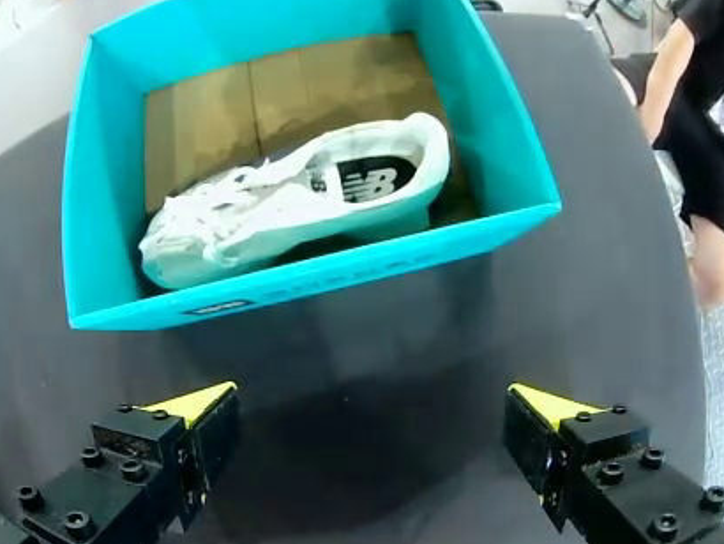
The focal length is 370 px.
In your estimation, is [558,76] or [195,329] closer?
[195,329]

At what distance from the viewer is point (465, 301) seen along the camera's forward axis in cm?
36.3

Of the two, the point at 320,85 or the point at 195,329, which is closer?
the point at 195,329

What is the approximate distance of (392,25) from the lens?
1.253 ft

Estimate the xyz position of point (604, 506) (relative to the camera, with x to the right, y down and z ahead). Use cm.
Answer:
(4.5, 4.5, 4.8)

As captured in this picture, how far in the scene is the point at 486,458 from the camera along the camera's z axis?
1.121 ft

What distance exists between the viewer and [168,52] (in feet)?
1.063

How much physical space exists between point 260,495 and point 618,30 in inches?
94.53

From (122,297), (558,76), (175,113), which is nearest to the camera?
(122,297)

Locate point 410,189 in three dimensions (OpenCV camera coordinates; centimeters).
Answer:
(3.6, -6.1, 27.2)

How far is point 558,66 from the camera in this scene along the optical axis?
40.9 cm

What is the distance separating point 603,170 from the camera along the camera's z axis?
0.388 meters

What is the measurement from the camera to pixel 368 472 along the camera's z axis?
339 mm

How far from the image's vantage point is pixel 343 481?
0.337 meters

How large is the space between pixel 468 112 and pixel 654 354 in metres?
0.377

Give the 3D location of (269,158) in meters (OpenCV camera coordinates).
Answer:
(-0.098, -0.118, 0.368)

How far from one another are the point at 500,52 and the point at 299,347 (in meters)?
0.443

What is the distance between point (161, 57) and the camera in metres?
0.327

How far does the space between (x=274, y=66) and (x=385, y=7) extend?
14.9 centimetres

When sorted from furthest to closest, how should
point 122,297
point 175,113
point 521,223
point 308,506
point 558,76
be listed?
point 558,76
point 175,113
point 308,506
point 122,297
point 521,223

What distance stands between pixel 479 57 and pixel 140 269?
1.253 ft

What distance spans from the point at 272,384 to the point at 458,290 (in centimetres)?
20.7
